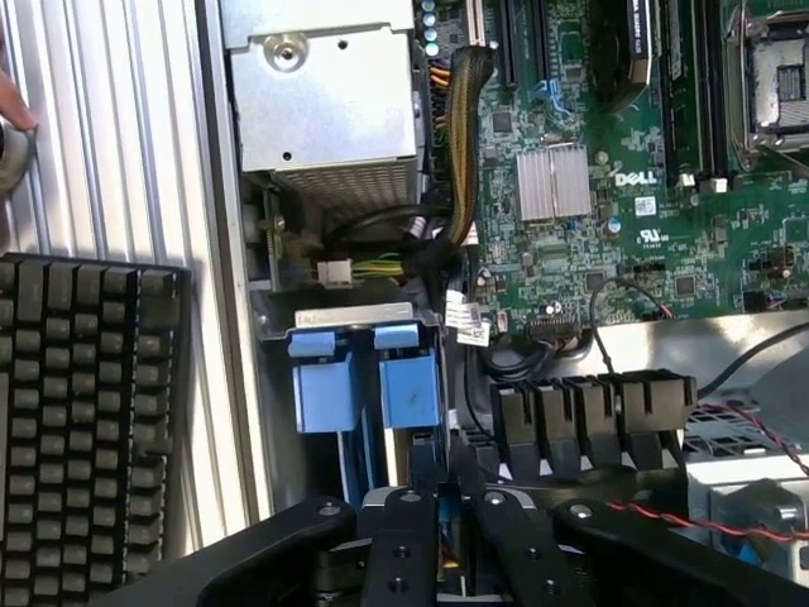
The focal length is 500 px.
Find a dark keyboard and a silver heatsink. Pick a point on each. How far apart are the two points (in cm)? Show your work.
Dark keyboard: at (94, 331), depth ≈ 31.8 cm
Silver heatsink: at (551, 173), depth ≈ 31.2 cm
Offset across the image ≈ 30.9 cm
Depth offset = 31.8 - 31.2 = 0.6 cm
Total distance = √(offset across the image² + depth offset²) = √(30.9² + 0.6²) = 30.9 cm
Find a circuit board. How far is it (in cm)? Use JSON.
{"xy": [695, 247], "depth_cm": 32.1}
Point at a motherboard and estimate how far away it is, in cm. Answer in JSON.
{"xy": [655, 183], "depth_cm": 31.9}
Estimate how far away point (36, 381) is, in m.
0.32
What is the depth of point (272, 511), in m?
0.18
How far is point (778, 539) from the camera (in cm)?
18.5
